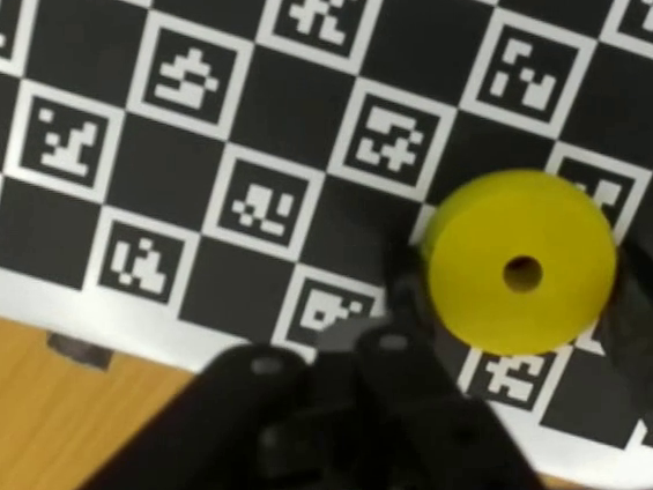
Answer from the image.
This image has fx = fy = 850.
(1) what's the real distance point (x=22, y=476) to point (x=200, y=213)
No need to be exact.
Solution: They're about 10 cm apart.
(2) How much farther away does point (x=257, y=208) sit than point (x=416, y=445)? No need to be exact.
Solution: Around 7 cm, I think.
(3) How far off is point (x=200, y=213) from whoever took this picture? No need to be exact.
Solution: Somewhere near 17 cm.
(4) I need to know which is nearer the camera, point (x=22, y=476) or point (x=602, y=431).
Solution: Point (x=602, y=431) is in front.
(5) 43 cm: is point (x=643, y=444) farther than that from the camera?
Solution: no
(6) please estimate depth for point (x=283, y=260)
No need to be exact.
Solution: 17 cm, roughly.
